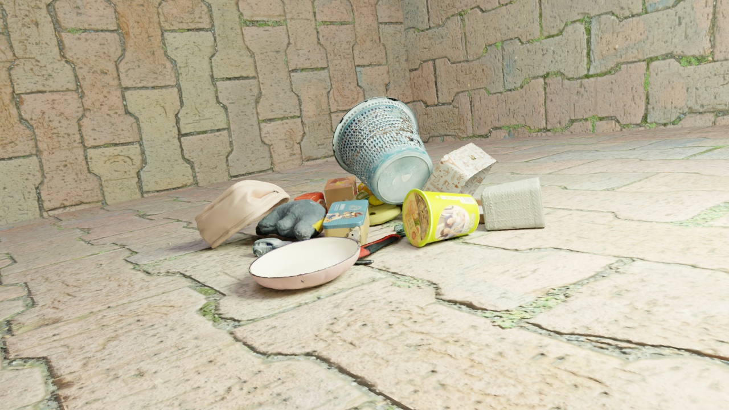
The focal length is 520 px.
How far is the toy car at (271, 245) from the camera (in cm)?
110.6
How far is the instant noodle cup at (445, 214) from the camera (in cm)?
102.1
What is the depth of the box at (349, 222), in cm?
112.8
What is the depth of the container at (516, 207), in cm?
105.2
